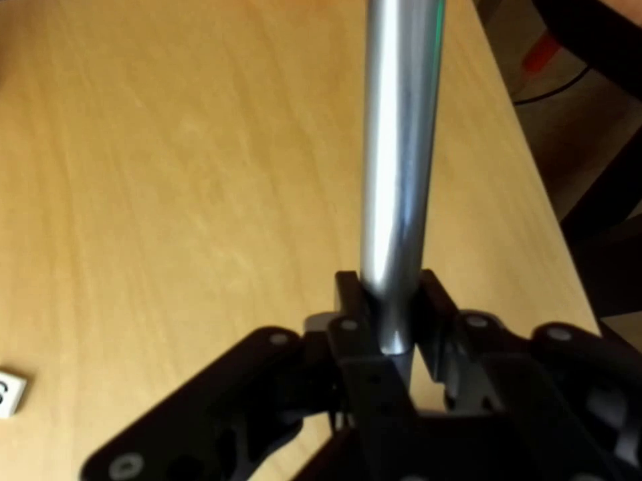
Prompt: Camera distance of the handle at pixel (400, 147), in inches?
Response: 5in

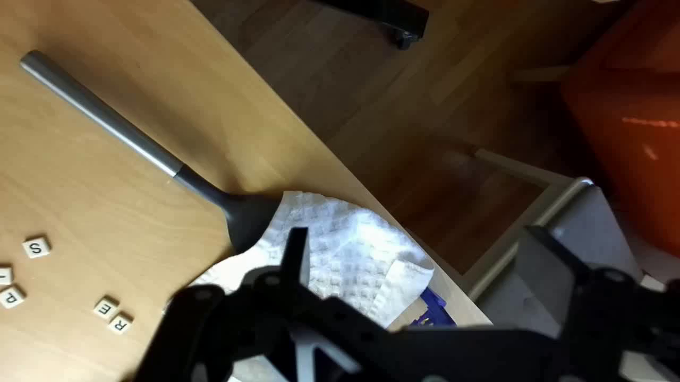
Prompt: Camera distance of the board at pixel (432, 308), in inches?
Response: 20in

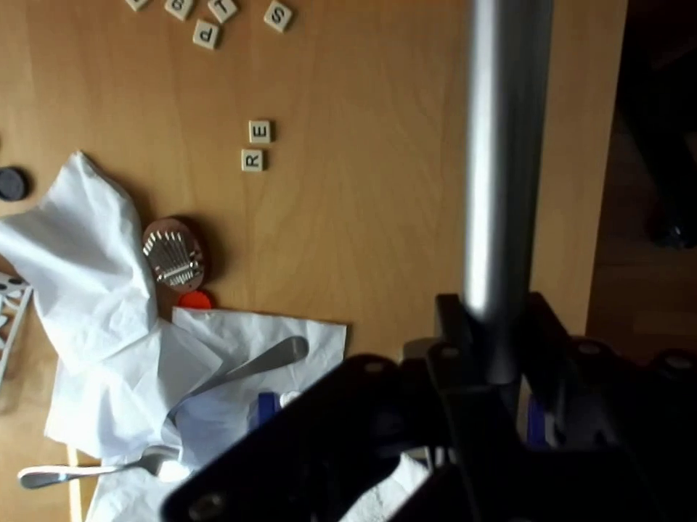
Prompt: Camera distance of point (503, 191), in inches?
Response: 5in

